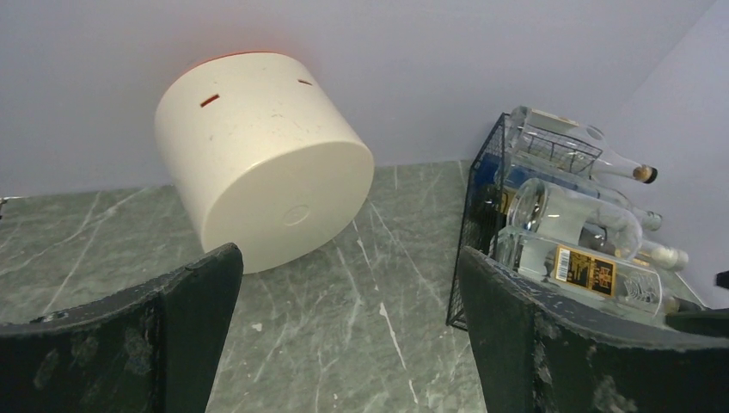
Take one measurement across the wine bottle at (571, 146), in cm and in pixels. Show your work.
Physical size ≈ 25.8 cm
Endpoints: (510, 127), (657, 173)
Size in pixels = sqrt((657 - 510)^2 + (173 - 127)^2) = 154 px
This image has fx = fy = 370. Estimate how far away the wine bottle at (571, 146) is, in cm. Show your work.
Depth = focal length * physical size / size in pixels = 370 * 25.8 / 154 = 62.0 cm
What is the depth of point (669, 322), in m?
0.354
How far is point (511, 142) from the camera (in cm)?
61.4
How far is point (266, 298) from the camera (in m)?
0.523
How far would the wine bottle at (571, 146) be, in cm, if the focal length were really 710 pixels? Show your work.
Depth = focal length * physical size / size in pixels = 710 * 25.8 / 154 = 118.9 cm
